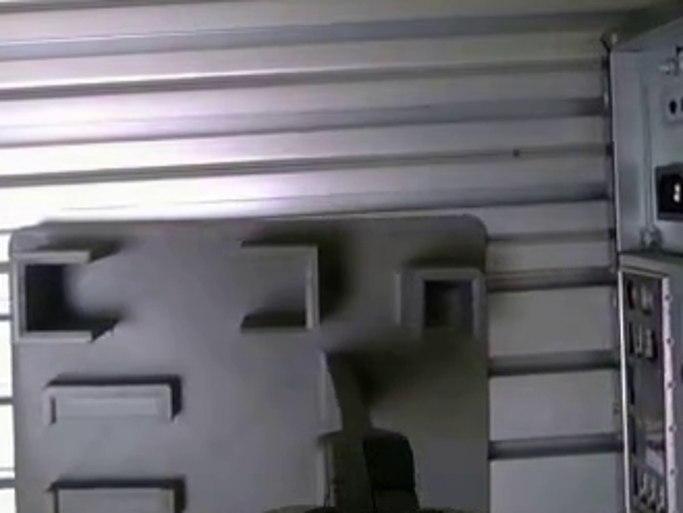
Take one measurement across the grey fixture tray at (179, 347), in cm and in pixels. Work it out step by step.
Real size ~ 21.5 cm
Opposite edges: (16, 401), (487, 392)
Size in pixels = sqrt((487 - 16)**2 + (401 - 392)**2) = 471 px
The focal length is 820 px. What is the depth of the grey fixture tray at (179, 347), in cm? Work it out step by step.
Distance = focal length * real size / size in pixels = 820 * 21.5 / 471 = 37.4 cm
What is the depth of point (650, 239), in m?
0.36
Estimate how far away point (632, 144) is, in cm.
36.9
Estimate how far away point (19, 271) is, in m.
0.34
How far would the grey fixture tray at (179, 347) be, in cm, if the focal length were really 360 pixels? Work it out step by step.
Distance = focal length * real size / size in pixels = 360 * 21.5 / 471 = 16.4 cm
